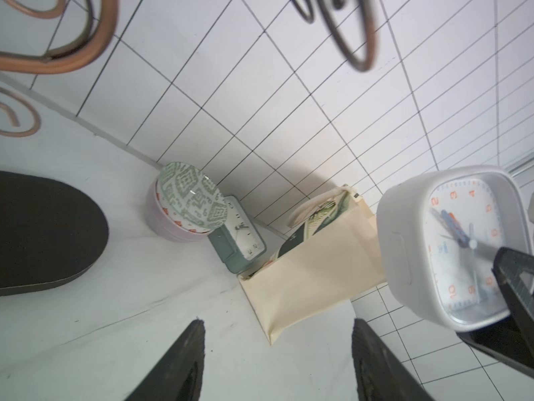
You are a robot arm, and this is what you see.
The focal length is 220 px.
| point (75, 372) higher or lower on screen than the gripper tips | lower |
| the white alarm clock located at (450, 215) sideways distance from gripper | 123 millimetres right |
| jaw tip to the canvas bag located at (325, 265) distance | 310 millimetres |
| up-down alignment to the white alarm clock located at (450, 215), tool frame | 9 millimetres up |
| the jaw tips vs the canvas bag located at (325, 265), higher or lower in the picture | lower |
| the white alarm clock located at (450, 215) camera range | 157 millimetres |
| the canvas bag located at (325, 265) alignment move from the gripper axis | 90 millimetres right, 178 millimetres down |
